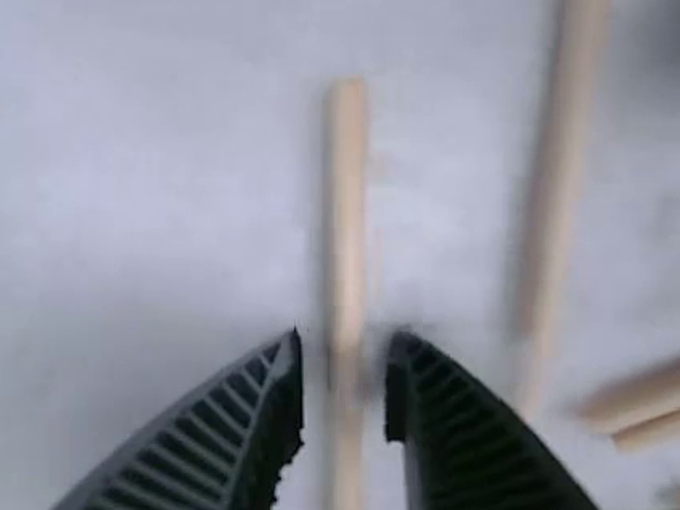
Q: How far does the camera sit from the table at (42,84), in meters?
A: I'd say 0.108 meters.
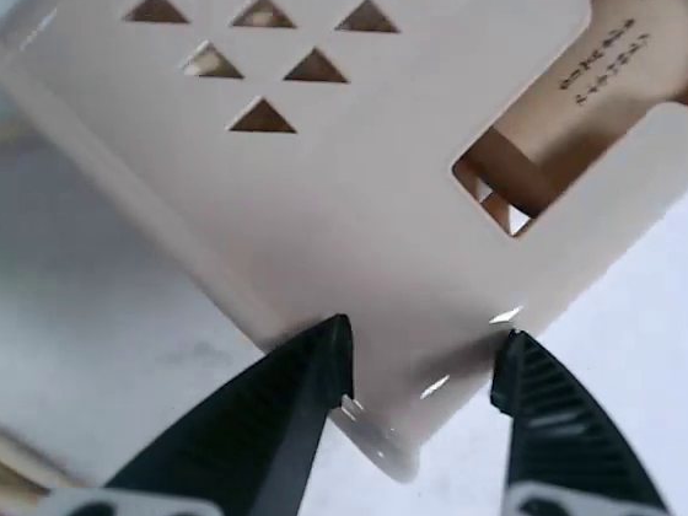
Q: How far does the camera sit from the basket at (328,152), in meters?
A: I'd say 0.134 meters.
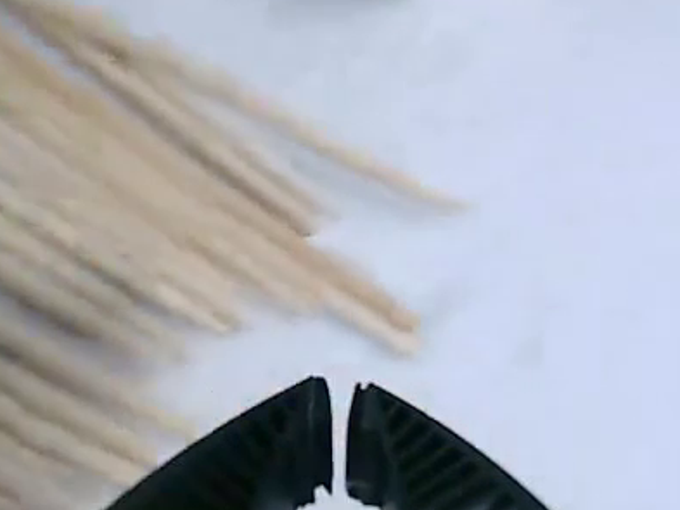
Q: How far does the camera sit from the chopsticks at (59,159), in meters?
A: I'd say 0.184 meters.
